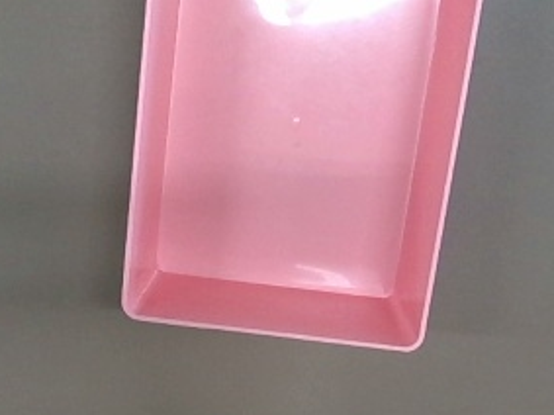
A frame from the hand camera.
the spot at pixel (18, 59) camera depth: 26 inches
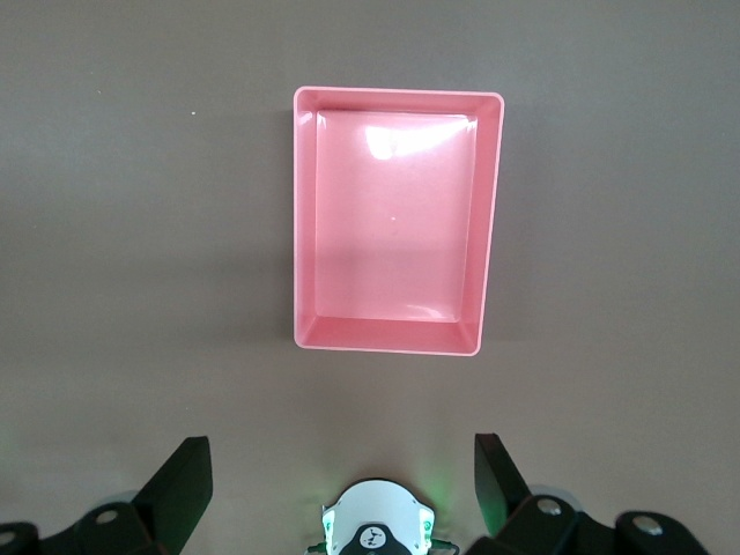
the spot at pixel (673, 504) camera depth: 29 inches
